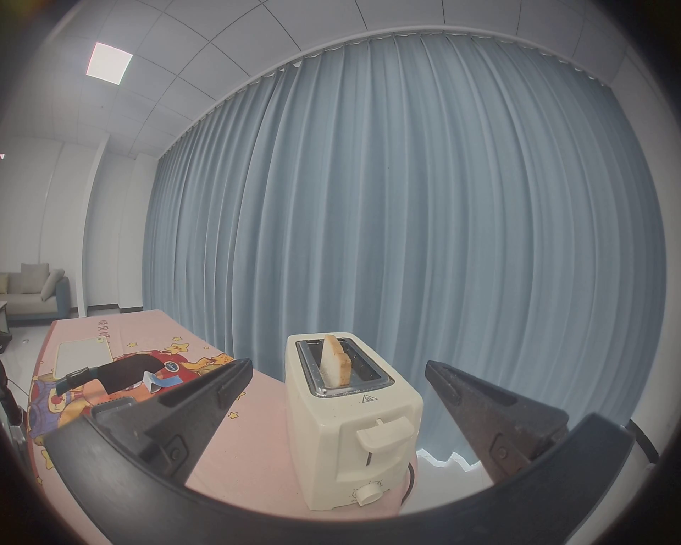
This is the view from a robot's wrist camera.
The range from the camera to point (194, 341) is 0.50 m.
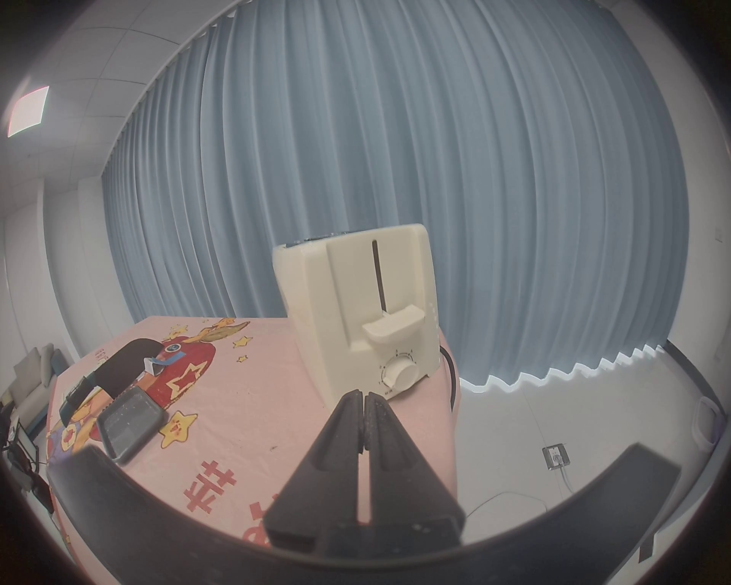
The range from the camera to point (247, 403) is 0.19 m.
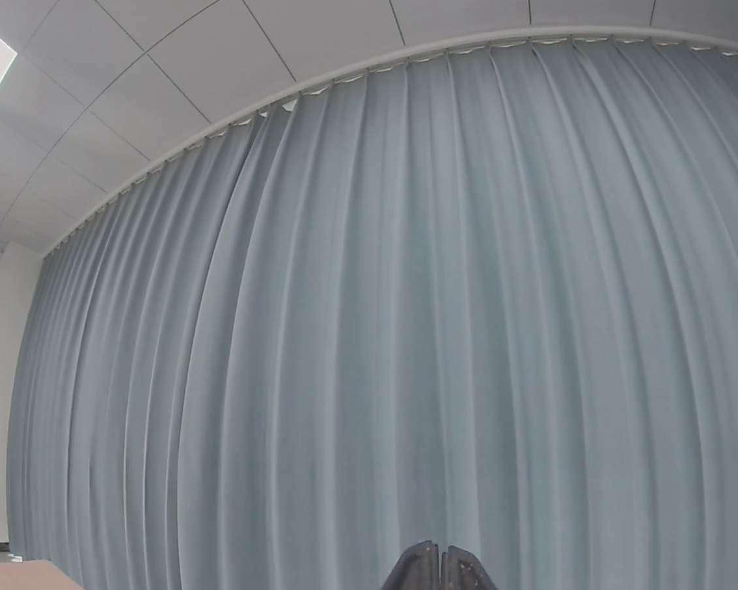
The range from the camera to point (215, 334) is 1.24 m.
